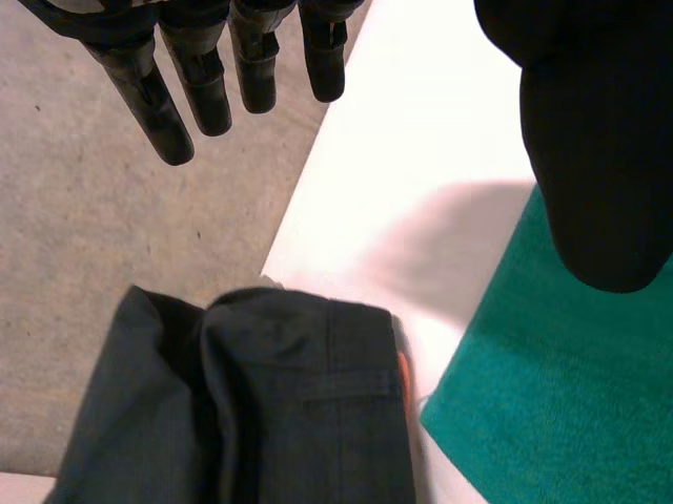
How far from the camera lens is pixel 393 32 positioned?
0.458 m

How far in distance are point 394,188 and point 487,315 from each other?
0.154 metres

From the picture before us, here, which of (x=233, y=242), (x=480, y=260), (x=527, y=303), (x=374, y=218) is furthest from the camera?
(x=233, y=242)

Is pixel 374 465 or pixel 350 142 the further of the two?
pixel 350 142

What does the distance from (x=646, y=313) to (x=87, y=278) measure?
1.855 feet

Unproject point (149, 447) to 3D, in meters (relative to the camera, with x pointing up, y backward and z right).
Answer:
(-0.101, -0.215, -0.098)

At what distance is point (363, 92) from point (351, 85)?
65 mm

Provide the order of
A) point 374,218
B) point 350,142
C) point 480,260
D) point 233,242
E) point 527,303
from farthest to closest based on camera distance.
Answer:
point 233,242 > point 350,142 > point 374,218 > point 480,260 > point 527,303

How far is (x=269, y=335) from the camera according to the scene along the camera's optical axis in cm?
24.3

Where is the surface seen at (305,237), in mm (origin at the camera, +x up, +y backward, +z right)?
(20, -475, -37)

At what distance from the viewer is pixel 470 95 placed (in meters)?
0.279

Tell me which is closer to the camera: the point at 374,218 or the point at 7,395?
the point at 374,218

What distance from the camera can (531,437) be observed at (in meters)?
0.158

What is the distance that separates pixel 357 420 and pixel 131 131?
0.469 m

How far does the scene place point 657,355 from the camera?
12.9 centimetres

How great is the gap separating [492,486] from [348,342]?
0.098m

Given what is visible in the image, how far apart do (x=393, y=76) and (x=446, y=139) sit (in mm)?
159

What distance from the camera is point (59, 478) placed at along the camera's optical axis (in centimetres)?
22.5

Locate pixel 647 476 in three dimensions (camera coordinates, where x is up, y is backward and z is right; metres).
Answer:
(-0.066, -0.123, 0.093)

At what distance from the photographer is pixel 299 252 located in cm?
47.6

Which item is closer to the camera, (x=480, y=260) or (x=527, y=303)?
(x=527, y=303)

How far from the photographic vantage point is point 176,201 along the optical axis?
0.542 meters

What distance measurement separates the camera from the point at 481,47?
288 mm
